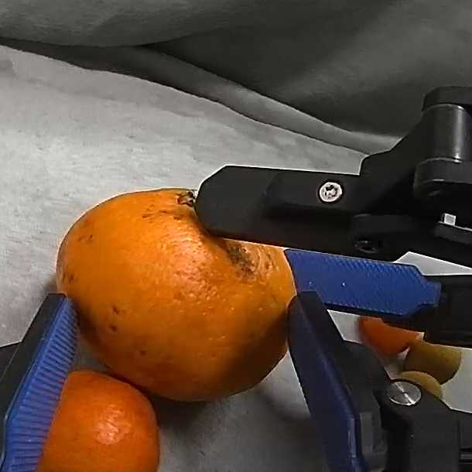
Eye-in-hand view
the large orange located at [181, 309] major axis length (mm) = 67
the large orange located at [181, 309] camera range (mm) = 111
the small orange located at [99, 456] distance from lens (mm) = 101
